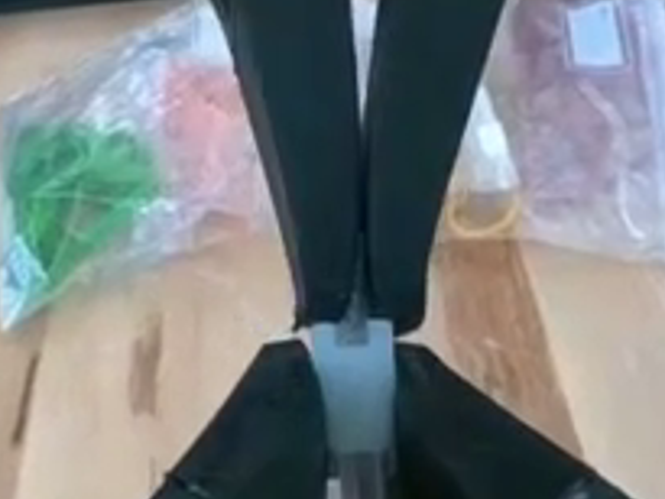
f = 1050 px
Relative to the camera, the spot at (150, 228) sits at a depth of 39.8 centimetres.
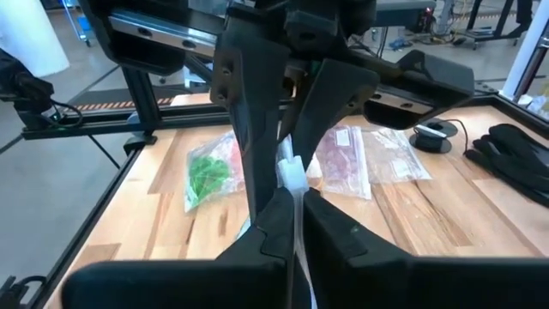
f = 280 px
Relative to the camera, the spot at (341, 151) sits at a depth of 45.7 centimetres.
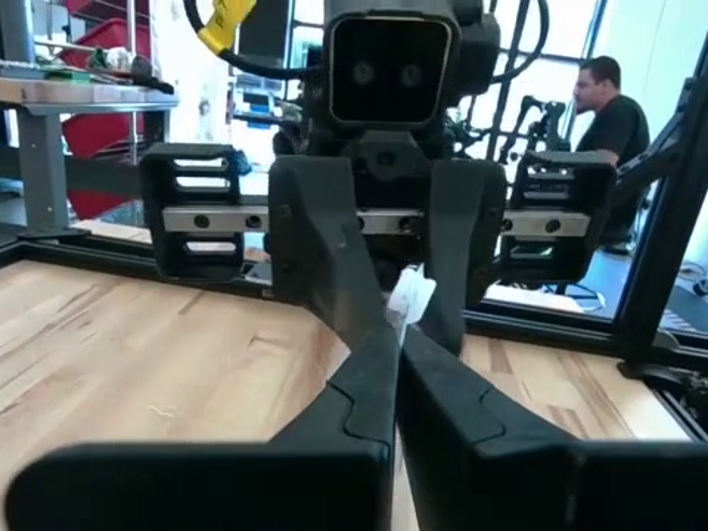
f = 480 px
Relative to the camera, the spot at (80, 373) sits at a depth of 38.6 centimetres.
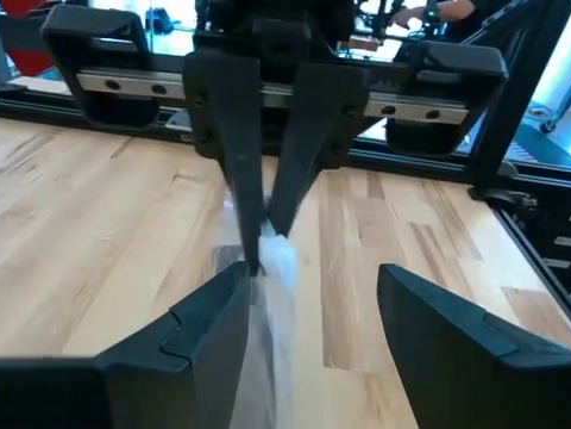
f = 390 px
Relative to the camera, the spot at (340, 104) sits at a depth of 15.2 centimetres.
